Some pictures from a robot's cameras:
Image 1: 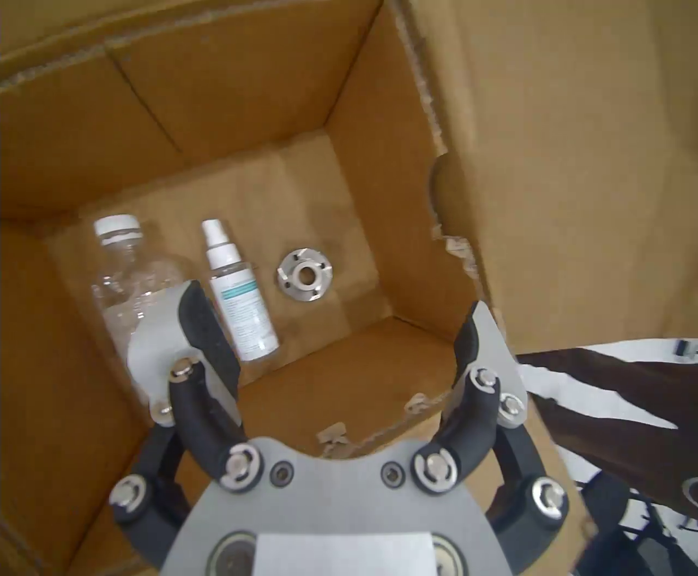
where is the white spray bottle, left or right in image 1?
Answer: Left.
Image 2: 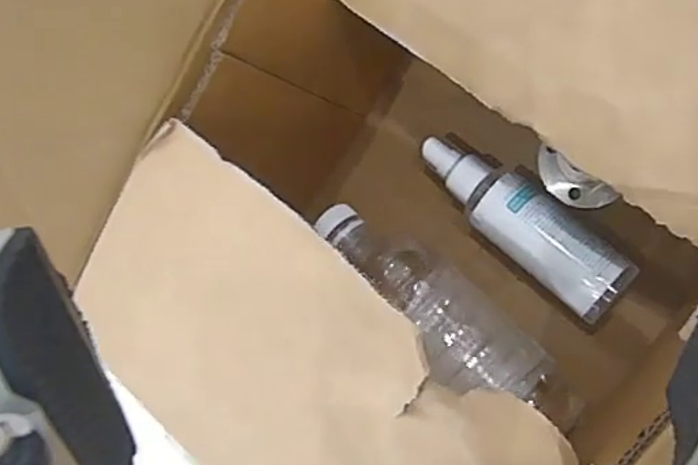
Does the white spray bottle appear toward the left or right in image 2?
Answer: Right.
